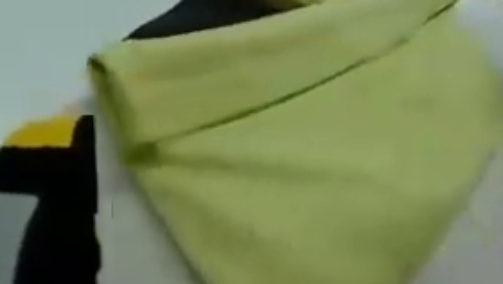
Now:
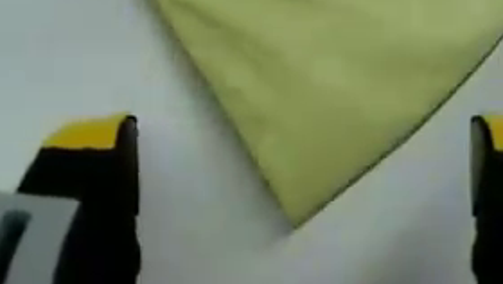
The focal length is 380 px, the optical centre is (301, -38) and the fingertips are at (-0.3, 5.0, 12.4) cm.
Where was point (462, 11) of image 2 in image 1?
[443, 162]
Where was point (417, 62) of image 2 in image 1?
[398, 220]
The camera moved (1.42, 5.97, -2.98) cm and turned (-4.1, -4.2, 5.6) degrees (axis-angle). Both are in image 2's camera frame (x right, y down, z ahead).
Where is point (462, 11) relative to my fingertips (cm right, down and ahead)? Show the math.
Match in image 1: (443, 162)
Lens distortion: too large to triangulate
Depth by eye ≈ 27.5 cm
Right of the camera ≈ 12.6 cm
Down from the camera ≈ 3.8 cm
Offset = (right, down, depth) - fingertips = (12.6, 3.8, 27.5) - (-0.3, 5.0, 12.4) = (12.9, -1.2, 15.1) cm
Would the fingertips close on that exact spot? no
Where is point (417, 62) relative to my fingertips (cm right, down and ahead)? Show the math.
Match in image 1: (398, 220)
Lens distortion: too large to triangulate
Depth by eye ≈ 21.1 cm
Right of the camera ≈ 6.9 cm
Down from the camera ≈ 5.9 cm
Offset = (right, down, depth) - fingertips = (6.9, 5.9, 21.1) - (-0.3, 5.0, 12.4) = (7.2, 0.9, 8.7) cm
Would the fingertips close on that exact spot? no
